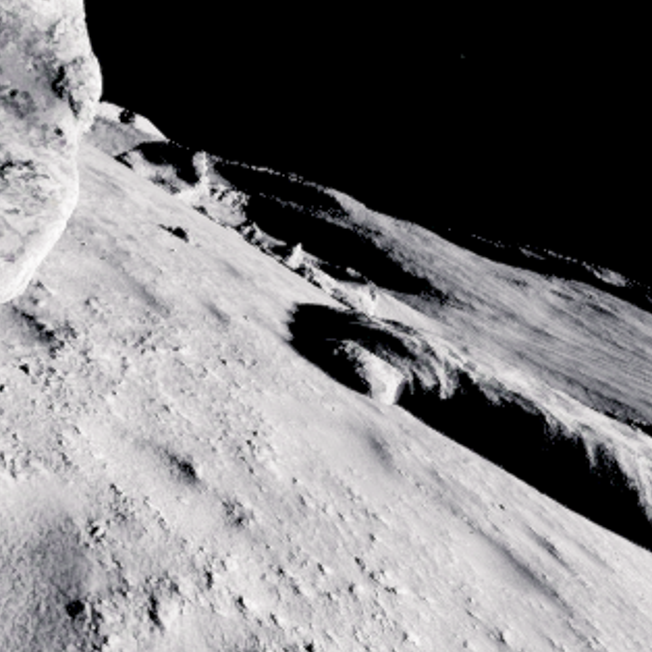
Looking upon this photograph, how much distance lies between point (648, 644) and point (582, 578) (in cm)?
79

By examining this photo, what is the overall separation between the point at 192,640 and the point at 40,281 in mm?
3414

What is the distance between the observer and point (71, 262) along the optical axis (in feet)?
20.7

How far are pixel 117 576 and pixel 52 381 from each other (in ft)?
4.86

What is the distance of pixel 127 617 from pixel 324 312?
860 cm

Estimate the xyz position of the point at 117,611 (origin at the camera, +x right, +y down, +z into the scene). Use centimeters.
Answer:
(-70, 98, 271)

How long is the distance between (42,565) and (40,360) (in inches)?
67.2

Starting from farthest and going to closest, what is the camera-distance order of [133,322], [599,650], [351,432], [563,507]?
[563,507] → [351,432] → [133,322] → [599,650]

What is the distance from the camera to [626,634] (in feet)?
18.1

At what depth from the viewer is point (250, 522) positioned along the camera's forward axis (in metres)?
3.82

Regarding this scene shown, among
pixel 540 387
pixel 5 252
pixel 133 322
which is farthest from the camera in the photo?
pixel 540 387

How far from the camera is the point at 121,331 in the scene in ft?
17.6

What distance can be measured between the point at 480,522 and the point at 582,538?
2.30 metres

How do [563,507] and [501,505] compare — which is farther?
[563,507]

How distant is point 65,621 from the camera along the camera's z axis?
8.32ft

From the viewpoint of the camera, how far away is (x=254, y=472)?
4.40m

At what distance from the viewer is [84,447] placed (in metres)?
3.57

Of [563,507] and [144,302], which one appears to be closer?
[144,302]

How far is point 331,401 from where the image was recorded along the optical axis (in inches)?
275

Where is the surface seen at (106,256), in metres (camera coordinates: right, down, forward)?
(-2.18, -0.77, 7.25)

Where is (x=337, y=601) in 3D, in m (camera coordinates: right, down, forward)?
(0.10, 1.33, 3.58)

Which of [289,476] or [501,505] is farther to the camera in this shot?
[501,505]

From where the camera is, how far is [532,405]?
9712 millimetres
